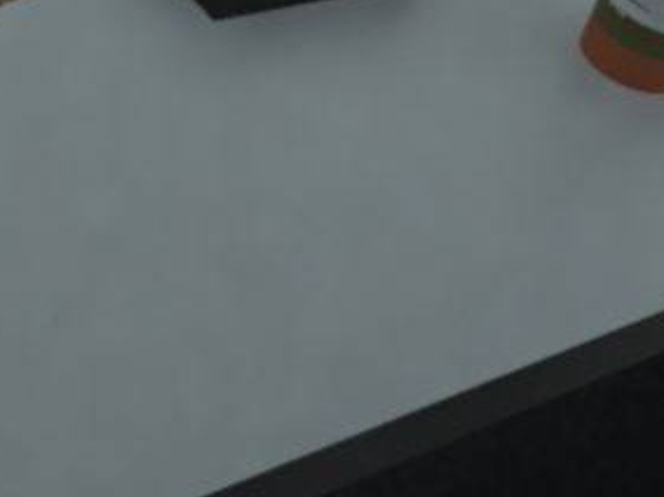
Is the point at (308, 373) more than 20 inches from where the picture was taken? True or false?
true
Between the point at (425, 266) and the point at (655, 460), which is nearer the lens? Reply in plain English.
Comparing the point at (655, 460) and the point at (425, 266), the smaller distance from the camera belongs to the point at (655, 460).
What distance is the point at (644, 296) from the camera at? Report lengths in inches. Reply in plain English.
The distance between the lens and the point at (644, 296) is 33.1 inches.
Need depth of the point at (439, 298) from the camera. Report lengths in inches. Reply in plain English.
The camera's distance to the point at (439, 298) comes out to 31.7 inches.
